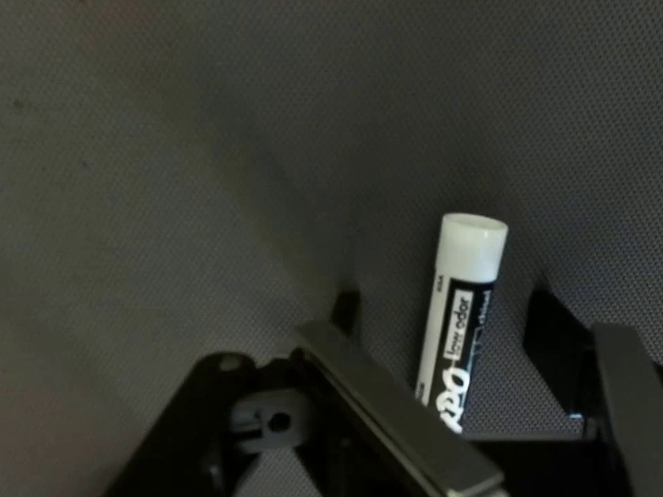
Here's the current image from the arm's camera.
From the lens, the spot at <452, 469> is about 2.9 inches away.
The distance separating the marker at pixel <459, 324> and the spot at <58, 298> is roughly 4.9 inches.
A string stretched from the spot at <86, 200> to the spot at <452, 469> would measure 5.1 inches.
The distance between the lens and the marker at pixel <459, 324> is 5.7 inches.
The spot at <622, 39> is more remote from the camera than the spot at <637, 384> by 1.7 inches.
